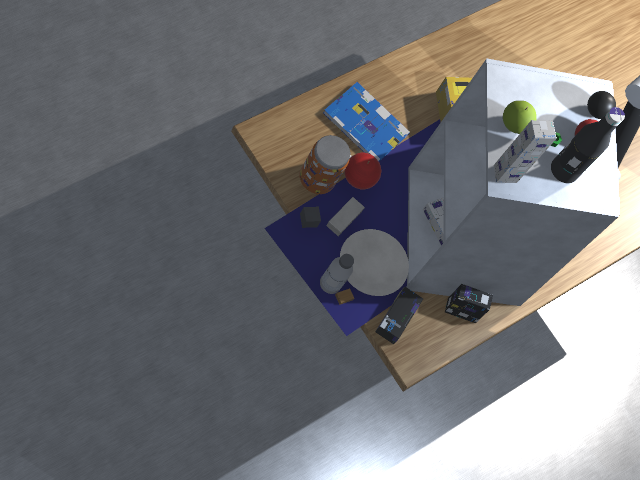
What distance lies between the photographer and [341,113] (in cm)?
320.4

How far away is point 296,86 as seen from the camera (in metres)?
4.123

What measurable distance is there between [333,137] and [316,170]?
0.268 feet

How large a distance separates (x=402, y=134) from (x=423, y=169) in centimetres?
10.1

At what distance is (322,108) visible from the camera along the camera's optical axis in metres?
3.215

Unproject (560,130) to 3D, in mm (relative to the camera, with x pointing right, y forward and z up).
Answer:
(480, 2746, 219)

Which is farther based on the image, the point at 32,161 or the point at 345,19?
the point at 345,19

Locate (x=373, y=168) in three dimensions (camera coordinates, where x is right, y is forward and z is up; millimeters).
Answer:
(121, 3098, 161)

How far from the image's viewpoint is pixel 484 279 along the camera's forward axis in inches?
118.51

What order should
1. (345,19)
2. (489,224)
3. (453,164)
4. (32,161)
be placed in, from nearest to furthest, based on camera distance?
(489,224)
(453,164)
(32,161)
(345,19)

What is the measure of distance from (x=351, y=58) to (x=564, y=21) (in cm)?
88.3

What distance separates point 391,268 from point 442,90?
476 mm

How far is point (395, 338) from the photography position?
117.90 inches

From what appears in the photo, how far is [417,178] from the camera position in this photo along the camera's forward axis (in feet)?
10.479

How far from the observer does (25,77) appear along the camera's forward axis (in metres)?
3.901

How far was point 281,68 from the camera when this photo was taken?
13.564 ft

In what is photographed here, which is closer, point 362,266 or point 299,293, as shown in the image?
point 362,266
